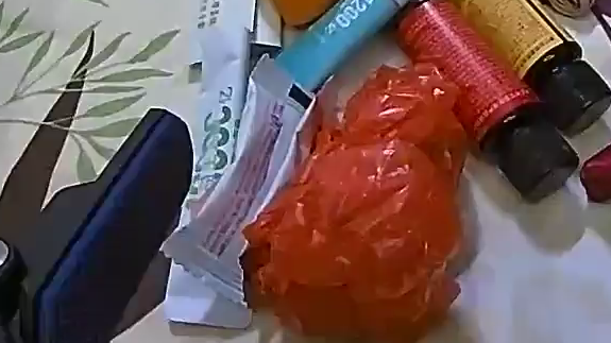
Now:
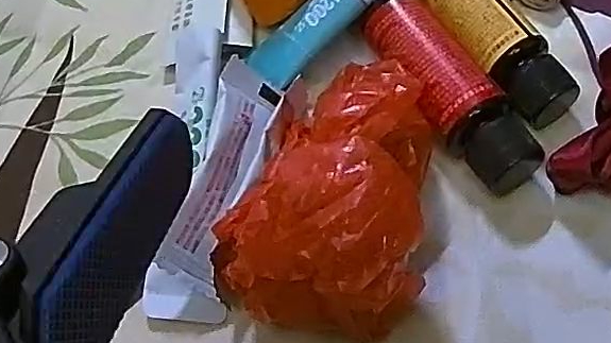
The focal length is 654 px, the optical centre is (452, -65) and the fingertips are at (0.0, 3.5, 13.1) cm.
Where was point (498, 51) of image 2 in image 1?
[533, 57]
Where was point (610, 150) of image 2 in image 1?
out of view
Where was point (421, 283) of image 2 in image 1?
[455, 290]
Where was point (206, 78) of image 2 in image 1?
[234, 77]
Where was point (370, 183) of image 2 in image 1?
[412, 188]
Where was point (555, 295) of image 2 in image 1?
[587, 305]
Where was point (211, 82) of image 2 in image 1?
[240, 81]
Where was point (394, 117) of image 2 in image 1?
[432, 120]
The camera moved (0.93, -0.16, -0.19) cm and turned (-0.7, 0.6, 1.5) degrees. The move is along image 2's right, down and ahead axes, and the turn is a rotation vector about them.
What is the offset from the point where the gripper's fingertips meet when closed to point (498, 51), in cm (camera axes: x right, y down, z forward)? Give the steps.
In image 1: (533, 57)
Lens distortion: small
With the camera's turn undone = (533, 57) rotated by (0.7, -0.6, -1.5) degrees = (529, 47)
Parallax in x = 529 - 498 = 31 px
Pixels from centre = 529 - 452 = 77 px
Depth = (focal length * move right - pixels from centre * move ahead) / parallax = (654 * 0.93 - 77 * (-0.19)) / 31 = (608.22 - (-14.63)) / 31 = 622.85 / 31 = 20.1 cm
Right of the camera = (x - centre x) * depth / focal length = (498 - 452) * 20.1 / 654 = 1.4 cm
Down from the camera = (y - centre y) * depth / focal length = (51 - (-65)) * 20.1 / 654 = 3.6 cm
Offset = (right, down, depth) - fingertips = (1.4, 3.6, 20.1) - (0.0, 3.5, 13.1) = (1.4, 0.1, 7.0) cm
Between the fingers? no
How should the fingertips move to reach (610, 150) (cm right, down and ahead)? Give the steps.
In image 1: out of view, so can't triangulate
Estimated depth: about 17.2 cm
Right of the camera: about 4.4 cm
Down from the camera: about 6.0 cm
Offset = (right, down, depth) - fingertips = (4.4, 6.0, 17.2) - (0.0, 3.5, 13.1) = (4.4, 2.5, 4.1) cm
Between the fingers? no
